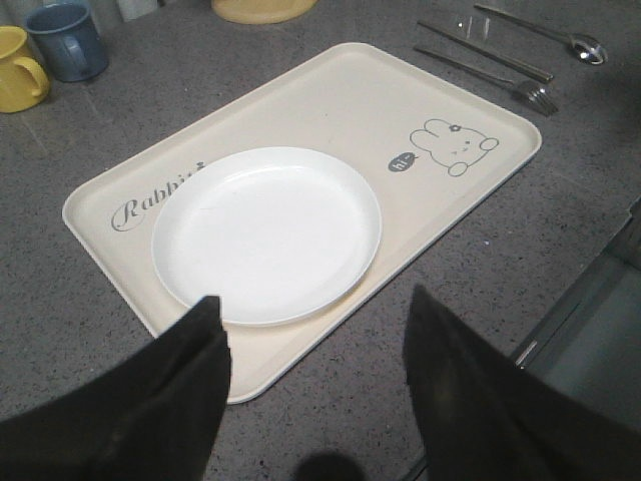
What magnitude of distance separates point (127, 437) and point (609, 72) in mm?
598

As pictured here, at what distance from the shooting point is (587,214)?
0.402 m

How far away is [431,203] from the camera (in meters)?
0.419

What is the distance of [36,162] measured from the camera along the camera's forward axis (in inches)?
19.61

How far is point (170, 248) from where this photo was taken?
1.294 feet

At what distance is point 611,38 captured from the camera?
22.35 inches

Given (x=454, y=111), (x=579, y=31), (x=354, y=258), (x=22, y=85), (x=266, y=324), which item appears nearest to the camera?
(x=266, y=324)

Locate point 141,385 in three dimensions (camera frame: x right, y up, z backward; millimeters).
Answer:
(-28, -26, -76)

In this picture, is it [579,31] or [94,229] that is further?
[579,31]

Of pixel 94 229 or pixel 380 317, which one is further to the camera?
pixel 94 229

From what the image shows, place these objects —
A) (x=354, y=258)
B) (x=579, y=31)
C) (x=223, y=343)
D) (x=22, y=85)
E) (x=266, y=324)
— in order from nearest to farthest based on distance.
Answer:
1. (x=223, y=343)
2. (x=266, y=324)
3. (x=354, y=258)
4. (x=22, y=85)
5. (x=579, y=31)

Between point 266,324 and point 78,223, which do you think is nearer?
point 266,324

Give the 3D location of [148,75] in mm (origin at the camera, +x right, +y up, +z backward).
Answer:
(-206, 170, -591)

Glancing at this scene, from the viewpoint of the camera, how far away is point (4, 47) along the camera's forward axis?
547 mm

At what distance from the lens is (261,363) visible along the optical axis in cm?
33.5

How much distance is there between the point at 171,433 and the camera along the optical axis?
7.9 cm

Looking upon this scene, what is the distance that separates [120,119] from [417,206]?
336 millimetres

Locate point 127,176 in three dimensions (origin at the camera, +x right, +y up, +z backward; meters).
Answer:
(-0.184, 0.039, -0.469)

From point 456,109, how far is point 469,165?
3.27 inches

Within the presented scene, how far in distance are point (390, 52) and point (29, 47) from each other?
0.402 metres

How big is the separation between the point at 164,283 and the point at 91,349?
0.224 ft

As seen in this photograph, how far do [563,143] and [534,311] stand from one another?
0.190 metres

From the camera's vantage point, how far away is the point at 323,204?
16.58 inches
